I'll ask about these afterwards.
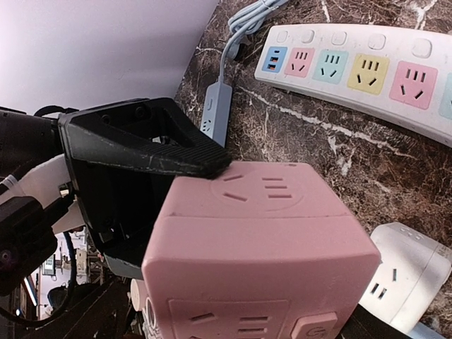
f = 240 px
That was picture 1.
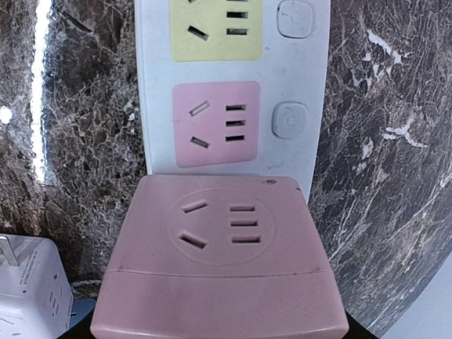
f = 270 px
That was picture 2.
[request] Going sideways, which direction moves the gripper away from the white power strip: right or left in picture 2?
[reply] Left.
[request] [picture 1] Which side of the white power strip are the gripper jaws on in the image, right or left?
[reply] Left.
